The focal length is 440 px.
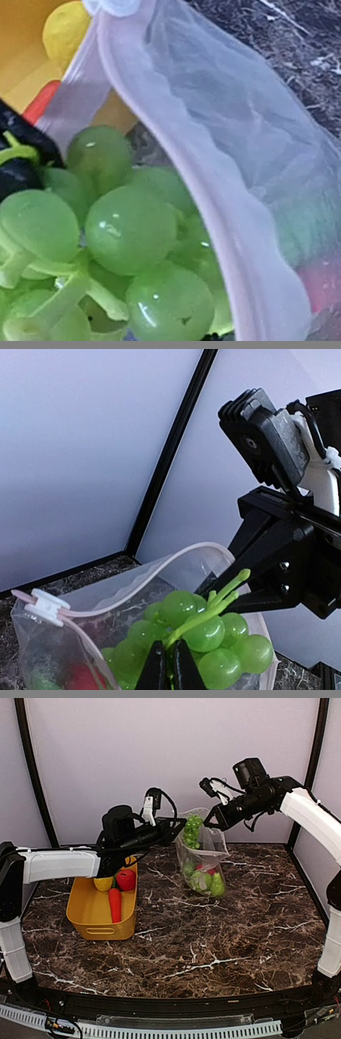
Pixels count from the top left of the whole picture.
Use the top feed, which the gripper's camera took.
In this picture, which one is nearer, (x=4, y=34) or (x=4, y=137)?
(x=4, y=137)

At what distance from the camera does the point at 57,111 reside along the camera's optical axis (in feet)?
0.383

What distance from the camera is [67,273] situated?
3.50 inches

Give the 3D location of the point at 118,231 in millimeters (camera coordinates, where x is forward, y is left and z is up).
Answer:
(89, 11, -12)

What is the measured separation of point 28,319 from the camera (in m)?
0.085

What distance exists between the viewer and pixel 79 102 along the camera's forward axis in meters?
0.116

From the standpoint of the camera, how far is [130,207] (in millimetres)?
91

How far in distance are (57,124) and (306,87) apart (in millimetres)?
366

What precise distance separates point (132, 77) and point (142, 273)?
43 mm

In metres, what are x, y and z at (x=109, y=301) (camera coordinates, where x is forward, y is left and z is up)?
(0.091, 0.013, -0.028)

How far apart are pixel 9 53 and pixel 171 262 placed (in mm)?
471

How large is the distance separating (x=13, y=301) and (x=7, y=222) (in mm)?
20

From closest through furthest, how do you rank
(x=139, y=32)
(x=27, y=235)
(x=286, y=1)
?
(x=27, y=235), (x=139, y=32), (x=286, y=1)

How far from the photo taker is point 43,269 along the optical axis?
0.087 m

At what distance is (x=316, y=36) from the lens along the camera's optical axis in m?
0.449

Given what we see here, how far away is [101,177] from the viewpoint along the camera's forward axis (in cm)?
10.7

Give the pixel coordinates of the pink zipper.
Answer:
(236, 256)

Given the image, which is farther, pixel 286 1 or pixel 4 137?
pixel 286 1
